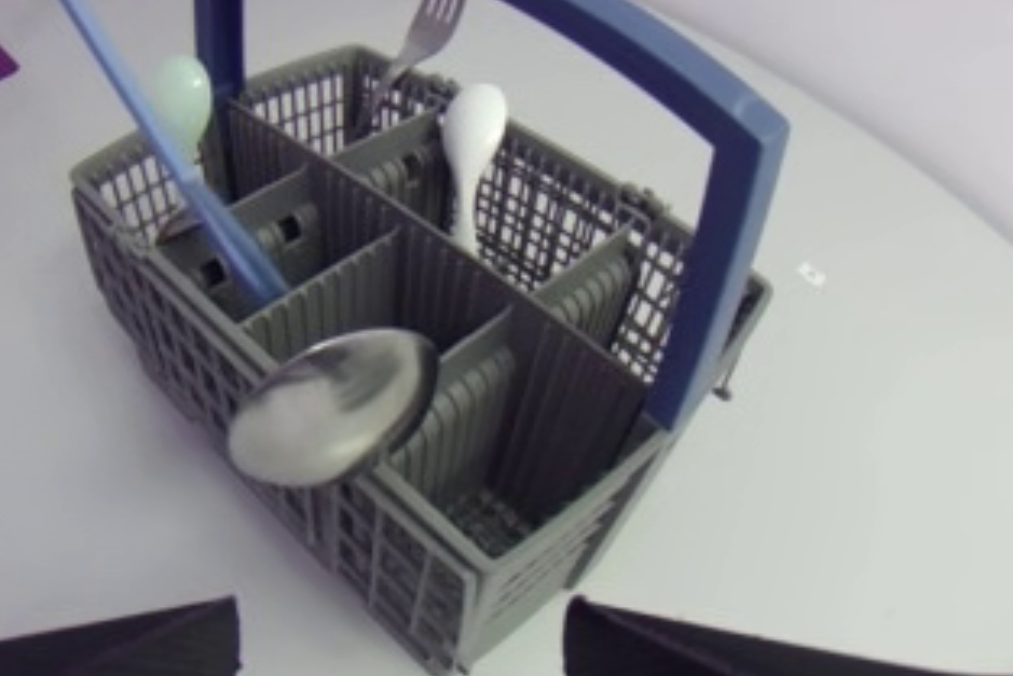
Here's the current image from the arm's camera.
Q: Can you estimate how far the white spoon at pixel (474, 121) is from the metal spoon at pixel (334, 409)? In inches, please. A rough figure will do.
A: As the crow flies, the metal spoon at pixel (334, 409) to the white spoon at pixel (474, 121) is 7 in.
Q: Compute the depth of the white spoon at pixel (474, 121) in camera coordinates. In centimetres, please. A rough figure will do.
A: The estimated depth of the white spoon at pixel (474, 121) from the camera is 27 cm.
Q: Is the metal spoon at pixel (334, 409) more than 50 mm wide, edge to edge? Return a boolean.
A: false
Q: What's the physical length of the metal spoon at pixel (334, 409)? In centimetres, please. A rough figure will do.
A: A ruler laid along the metal spoon at pixel (334, 409) would read about 5 cm.
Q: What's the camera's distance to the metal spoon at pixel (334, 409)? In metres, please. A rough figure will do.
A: The metal spoon at pixel (334, 409) is at a depth of 0.14 m.
